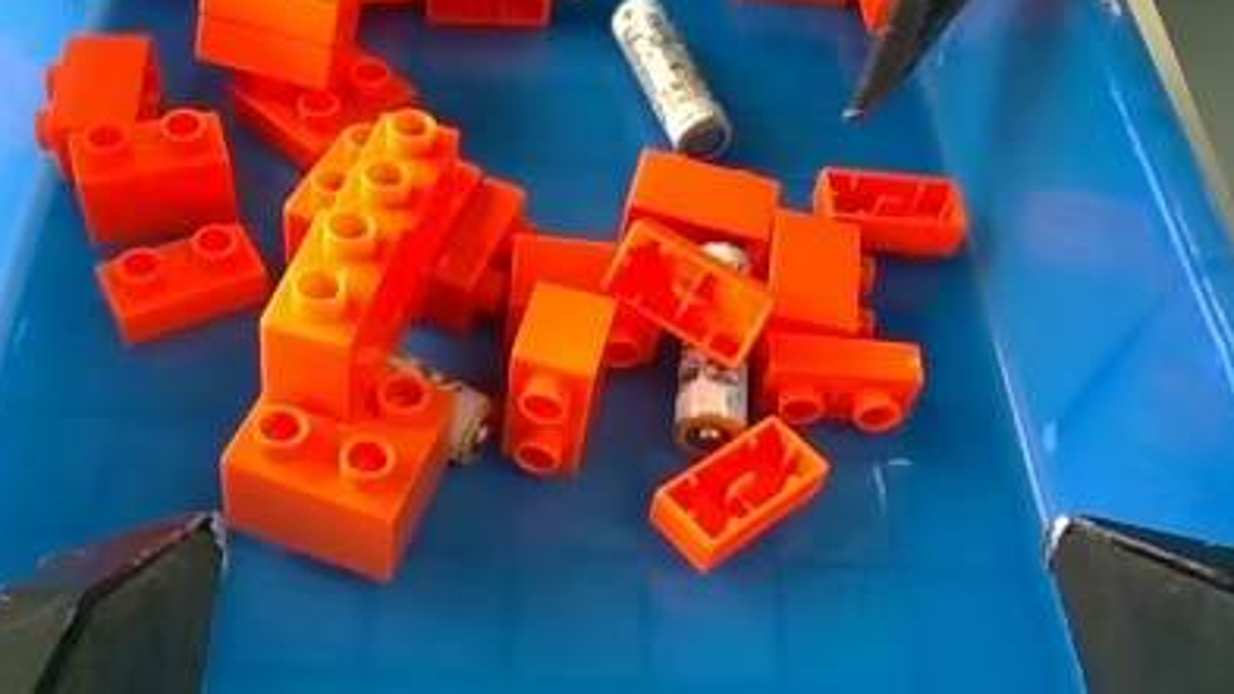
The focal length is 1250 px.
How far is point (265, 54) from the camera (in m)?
0.257
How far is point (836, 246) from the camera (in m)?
0.248
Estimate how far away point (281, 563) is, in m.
0.215
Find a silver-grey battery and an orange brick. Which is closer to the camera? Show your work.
Silver-grey battery: at (667, 70), depth ~ 27.9 cm
Orange brick: at (569, 321), depth ~ 21.3 cm
Depths: 21.3 < 27.9
Closer: orange brick
